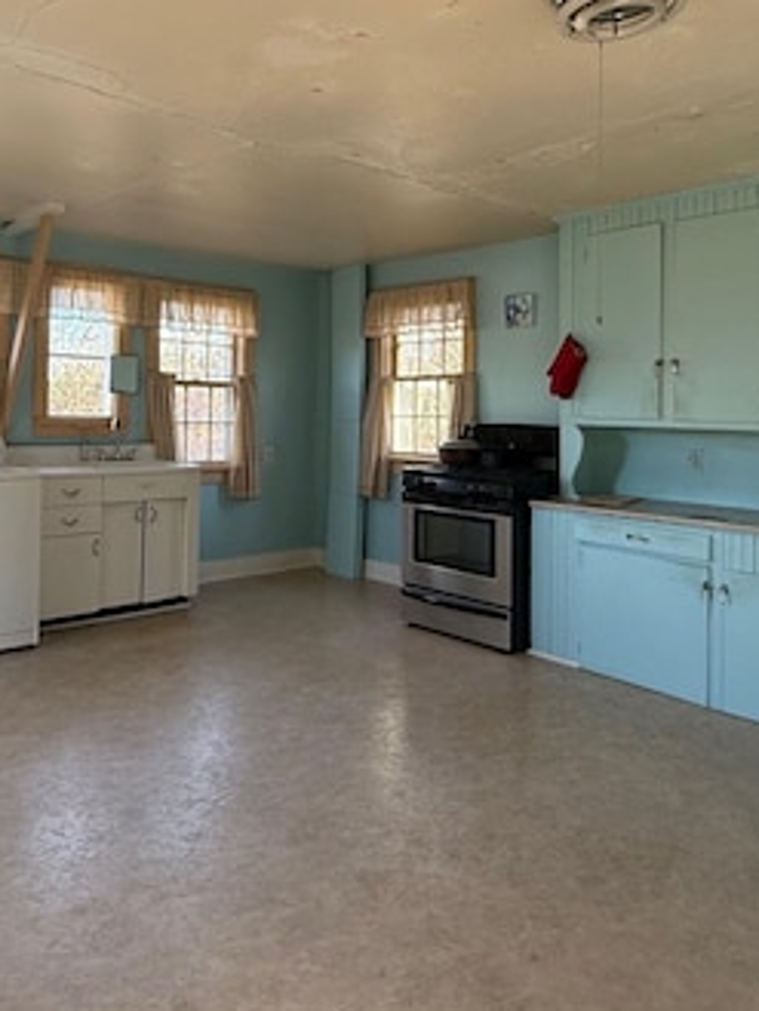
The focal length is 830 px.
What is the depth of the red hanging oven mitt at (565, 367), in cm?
456.2
